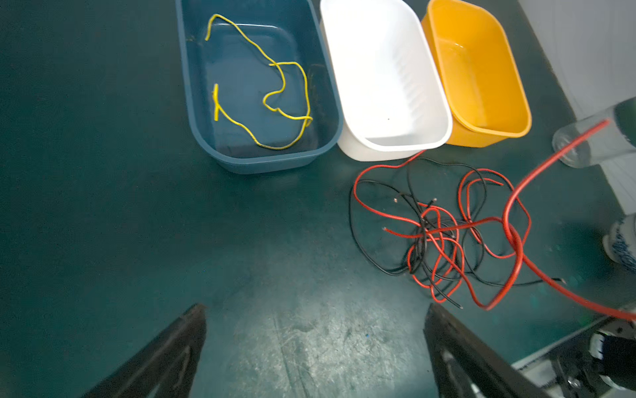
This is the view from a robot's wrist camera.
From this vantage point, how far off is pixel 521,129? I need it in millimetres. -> 350mm
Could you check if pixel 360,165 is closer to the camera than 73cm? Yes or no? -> yes
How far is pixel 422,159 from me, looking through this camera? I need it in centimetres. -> 36cm
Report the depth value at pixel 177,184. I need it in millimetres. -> 262mm
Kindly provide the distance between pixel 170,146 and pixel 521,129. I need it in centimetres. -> 51cm
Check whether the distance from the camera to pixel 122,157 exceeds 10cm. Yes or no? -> yes
